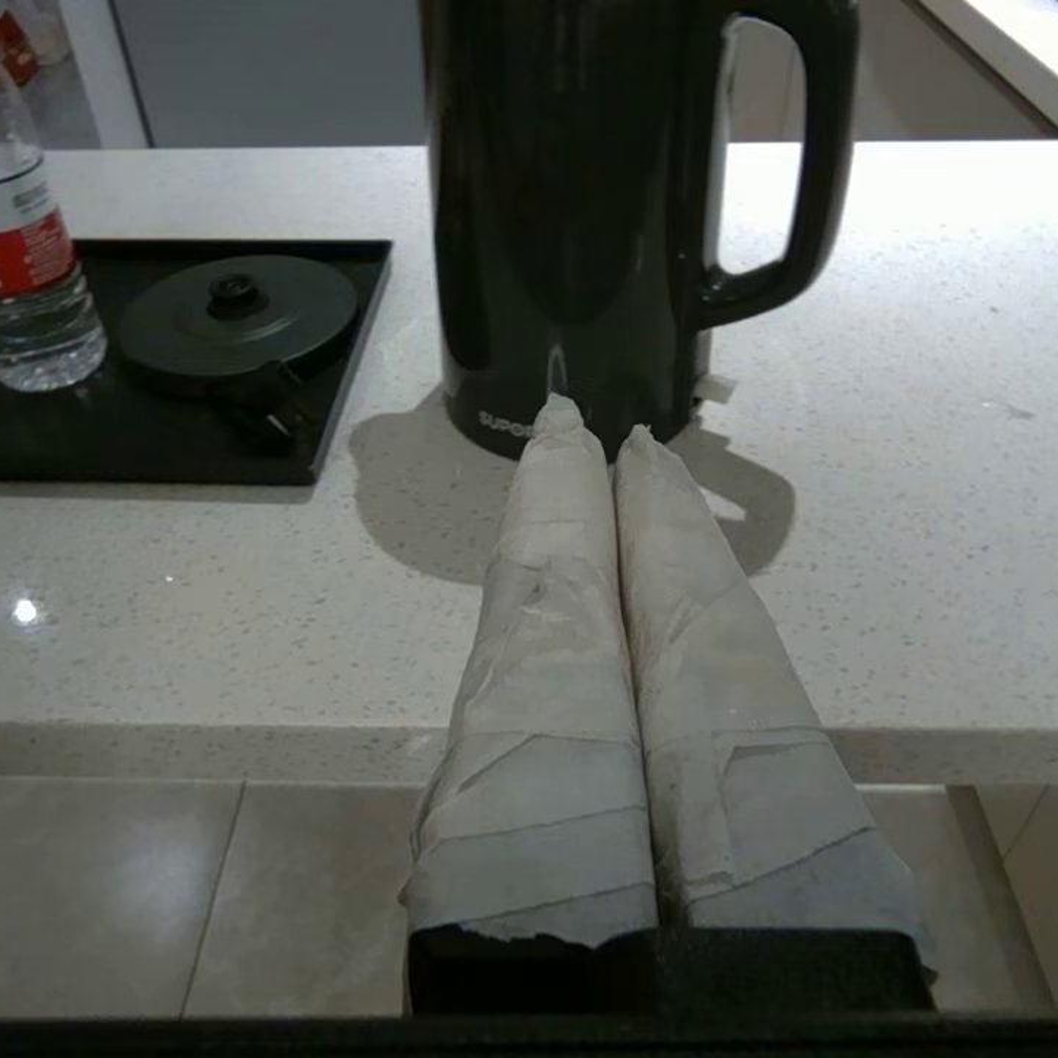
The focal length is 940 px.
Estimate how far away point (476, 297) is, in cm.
42.3
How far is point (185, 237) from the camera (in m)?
0.664
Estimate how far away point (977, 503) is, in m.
0.441
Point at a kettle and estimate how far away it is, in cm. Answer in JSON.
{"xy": [582, 207], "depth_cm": 38.3}
